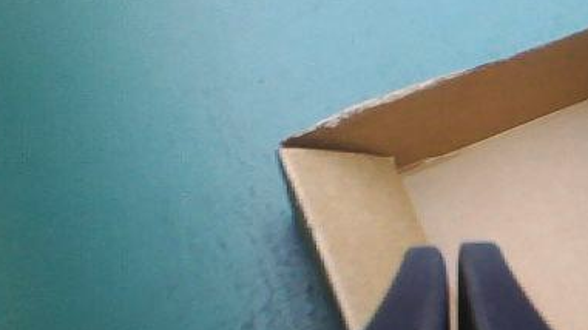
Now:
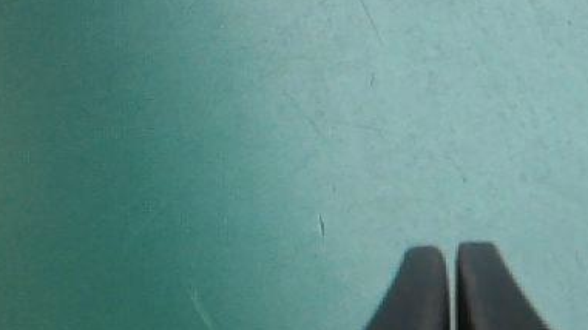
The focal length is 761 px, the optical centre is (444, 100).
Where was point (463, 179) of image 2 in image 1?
out of view
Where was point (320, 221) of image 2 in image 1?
out of view
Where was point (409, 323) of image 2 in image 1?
on the gripper
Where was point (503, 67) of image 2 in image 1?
out of view
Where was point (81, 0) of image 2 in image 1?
out of view
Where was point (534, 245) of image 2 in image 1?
out of view
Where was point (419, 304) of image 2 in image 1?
on the gripper
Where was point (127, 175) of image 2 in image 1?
out of view
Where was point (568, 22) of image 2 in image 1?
out of view
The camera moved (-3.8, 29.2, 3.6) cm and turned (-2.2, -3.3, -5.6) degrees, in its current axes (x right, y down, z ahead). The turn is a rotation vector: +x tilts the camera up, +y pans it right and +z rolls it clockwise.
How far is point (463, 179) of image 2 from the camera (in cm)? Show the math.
Match in image 1: out of view, so can't triangulate
Depth ≈ 32.8 cm
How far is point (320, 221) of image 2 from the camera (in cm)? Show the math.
Match in image 1: out of view, so can't triangulate
Depth ≈ 31.5 cm
